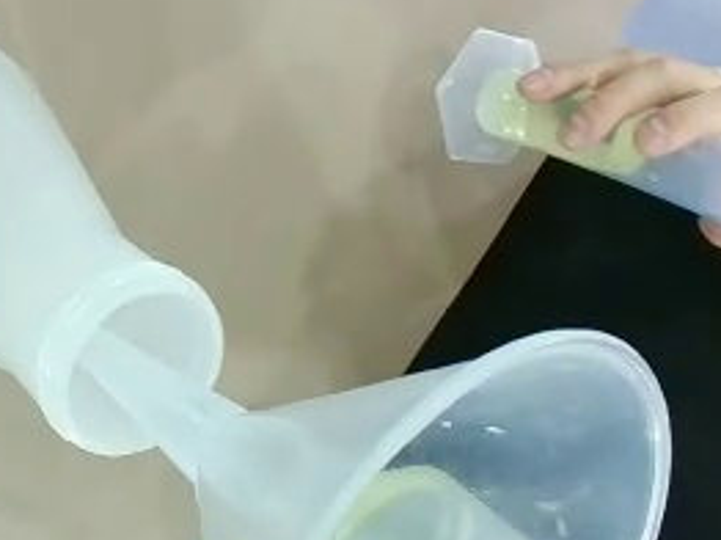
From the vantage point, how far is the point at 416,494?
0.184 m

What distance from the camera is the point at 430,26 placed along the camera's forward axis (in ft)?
1.607

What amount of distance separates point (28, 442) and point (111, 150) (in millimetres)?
134

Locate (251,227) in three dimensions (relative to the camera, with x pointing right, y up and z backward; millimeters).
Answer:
(-50, 20, -460)

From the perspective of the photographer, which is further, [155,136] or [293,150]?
[293,150]

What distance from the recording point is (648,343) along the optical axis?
0.536m

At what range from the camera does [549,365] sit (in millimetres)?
153

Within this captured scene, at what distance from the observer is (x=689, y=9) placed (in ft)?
7.311

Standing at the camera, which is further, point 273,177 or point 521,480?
point 273,177

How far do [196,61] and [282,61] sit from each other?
4.4cm

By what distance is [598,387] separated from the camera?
15.7 centimetres

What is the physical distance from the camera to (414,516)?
183 millimetres

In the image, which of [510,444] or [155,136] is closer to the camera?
[510,444]

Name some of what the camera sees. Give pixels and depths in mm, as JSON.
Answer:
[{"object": "solution", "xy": [513, 111], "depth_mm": 448}, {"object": "funnel", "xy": [485, 522], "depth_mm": 180}]

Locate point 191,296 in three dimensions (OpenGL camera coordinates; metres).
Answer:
(-0.039, -0.006, -0.232)

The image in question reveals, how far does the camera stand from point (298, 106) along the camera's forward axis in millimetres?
452

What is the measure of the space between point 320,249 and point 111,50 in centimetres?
16.1

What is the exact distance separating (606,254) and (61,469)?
32.1cm
